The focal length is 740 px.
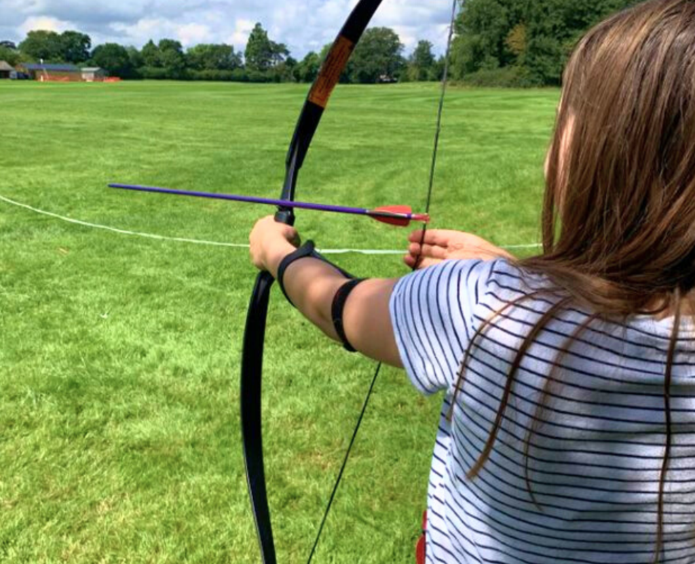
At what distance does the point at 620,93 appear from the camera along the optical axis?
2.40ft

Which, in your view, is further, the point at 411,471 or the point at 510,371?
the point at 411,471

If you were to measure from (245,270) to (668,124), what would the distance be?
4.66 metres

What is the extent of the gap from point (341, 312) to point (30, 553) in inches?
73.3

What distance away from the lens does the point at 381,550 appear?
234 centimetres

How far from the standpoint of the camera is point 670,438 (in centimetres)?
74

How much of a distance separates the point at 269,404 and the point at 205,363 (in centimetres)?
53

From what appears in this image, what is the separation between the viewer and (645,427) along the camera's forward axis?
0.73 meters

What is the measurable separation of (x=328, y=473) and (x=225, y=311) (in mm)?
1885

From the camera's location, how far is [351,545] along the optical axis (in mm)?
2361

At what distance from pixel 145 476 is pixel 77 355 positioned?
123 cm

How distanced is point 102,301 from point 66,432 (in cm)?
169

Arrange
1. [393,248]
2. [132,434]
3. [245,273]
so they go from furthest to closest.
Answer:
1. [393,248]
2. [245,273]
3. [132,434]

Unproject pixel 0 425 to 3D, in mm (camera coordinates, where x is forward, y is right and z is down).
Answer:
(2977, -1395, 577)

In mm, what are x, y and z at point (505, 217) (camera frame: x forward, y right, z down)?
(7160, 1525, -627)

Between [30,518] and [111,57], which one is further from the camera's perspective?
[111,57]

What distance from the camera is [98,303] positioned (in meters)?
4.48

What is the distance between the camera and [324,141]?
13234mm

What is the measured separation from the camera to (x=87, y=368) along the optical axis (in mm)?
3539

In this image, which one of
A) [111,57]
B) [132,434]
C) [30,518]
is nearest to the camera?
[30,518]

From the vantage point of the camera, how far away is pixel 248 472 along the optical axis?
5.92ft

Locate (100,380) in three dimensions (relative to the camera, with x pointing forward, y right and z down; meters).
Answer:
(3.42, -1.14, 0.46)

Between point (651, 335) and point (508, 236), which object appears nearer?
point (651, 335)
